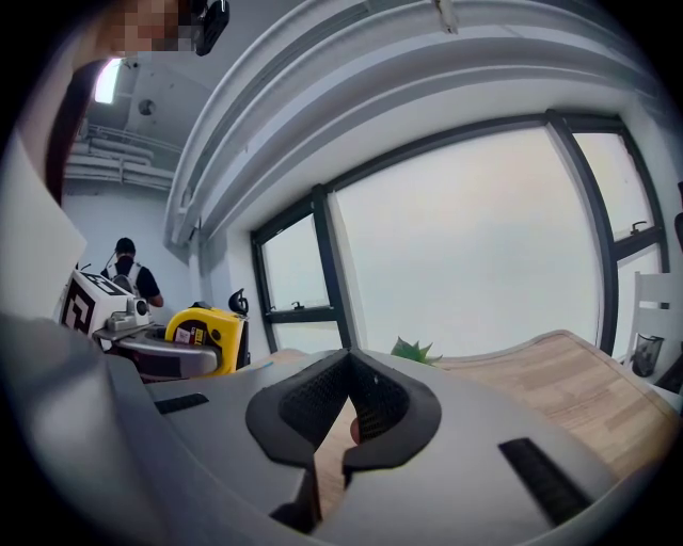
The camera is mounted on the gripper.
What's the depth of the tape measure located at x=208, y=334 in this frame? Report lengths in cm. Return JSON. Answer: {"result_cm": 13.1}
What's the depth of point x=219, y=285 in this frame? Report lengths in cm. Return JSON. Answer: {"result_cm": 141.3}
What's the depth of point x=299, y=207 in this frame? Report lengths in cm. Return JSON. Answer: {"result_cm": 114.2}
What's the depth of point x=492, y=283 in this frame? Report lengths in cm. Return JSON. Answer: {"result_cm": 65.8}
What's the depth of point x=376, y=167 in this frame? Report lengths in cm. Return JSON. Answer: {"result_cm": 87.4}
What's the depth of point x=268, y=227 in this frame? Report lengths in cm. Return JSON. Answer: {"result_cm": 135.1}
